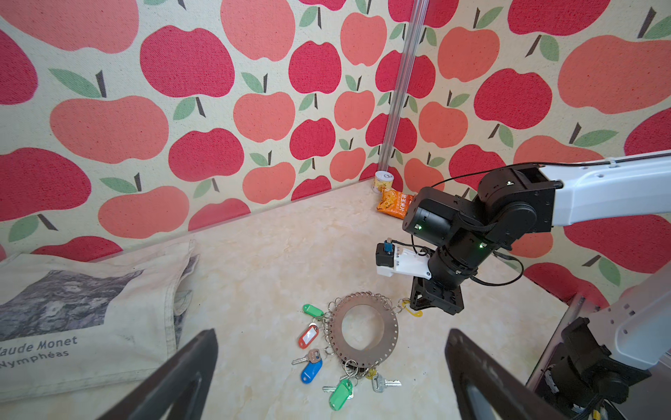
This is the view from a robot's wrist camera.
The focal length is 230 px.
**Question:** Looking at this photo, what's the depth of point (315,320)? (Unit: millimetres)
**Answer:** 504 millimetres.

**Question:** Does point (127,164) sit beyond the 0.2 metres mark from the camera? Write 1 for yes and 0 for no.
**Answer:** 1

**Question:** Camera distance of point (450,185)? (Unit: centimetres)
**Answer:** 85.9 centimetres.

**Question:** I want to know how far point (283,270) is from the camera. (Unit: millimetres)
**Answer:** 597 millimetres.

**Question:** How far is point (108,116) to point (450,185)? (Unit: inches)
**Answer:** 38.5 inches.

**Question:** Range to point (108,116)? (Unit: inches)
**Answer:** 19.1 inches.

